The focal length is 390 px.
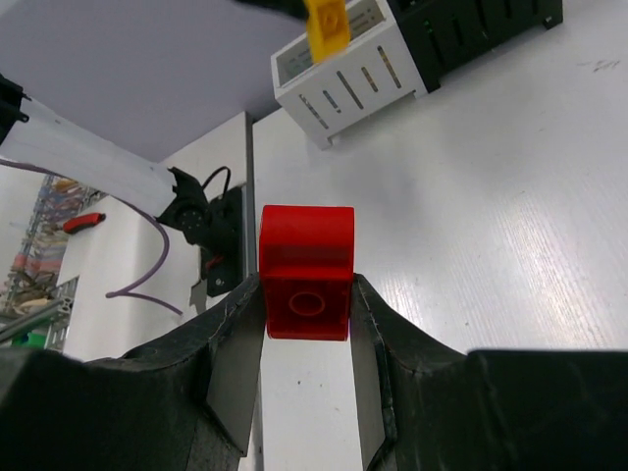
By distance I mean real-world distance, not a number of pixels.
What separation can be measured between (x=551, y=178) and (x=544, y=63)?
0.174m

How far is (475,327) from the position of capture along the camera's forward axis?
1.334ft

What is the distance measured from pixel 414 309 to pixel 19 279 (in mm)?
2207

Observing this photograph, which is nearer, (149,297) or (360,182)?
(360,182)

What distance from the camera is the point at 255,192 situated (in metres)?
0.691

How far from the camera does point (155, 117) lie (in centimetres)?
79.8

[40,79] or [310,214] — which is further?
[40,79]

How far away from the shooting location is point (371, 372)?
0.077 m

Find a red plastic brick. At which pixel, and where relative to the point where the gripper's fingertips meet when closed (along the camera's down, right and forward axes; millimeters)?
(306, 245), offset (-14, 0, -21)

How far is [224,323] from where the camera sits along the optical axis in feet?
0.307

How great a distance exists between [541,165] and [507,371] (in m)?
0.481

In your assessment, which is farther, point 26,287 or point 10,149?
point 26,287

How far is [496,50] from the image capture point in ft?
1.776

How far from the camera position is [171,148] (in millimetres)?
873

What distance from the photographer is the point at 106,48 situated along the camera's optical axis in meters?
0.663

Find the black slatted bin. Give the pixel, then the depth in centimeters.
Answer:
(471, 29), 49.4 centimeters

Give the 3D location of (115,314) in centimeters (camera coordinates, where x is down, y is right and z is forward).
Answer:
(16.1, -40.9, 75.9)

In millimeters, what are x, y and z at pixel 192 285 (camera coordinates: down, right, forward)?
(92, -228, 683)

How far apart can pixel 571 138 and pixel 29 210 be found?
267.0cm
